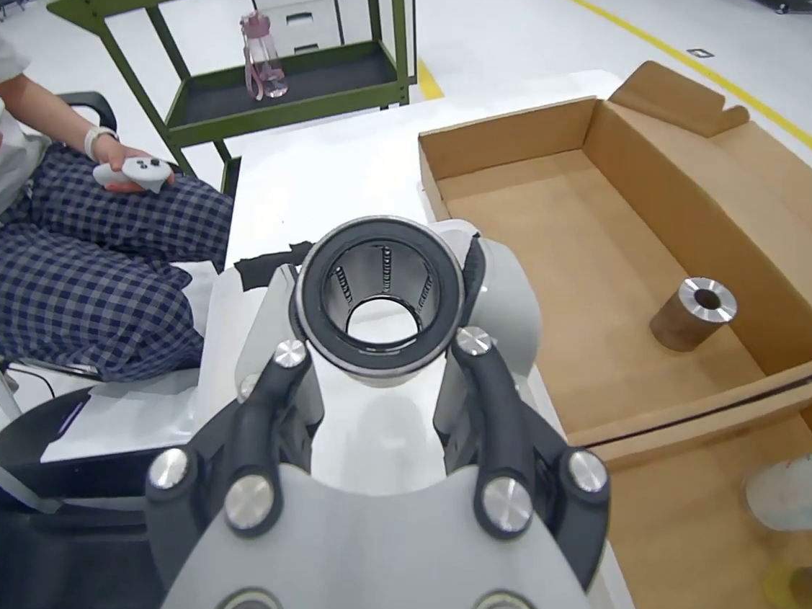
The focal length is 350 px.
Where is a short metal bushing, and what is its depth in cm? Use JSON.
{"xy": [694, 313], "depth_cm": 22.7}
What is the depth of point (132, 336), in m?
0.494
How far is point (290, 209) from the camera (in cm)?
43.9
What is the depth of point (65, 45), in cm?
286.9
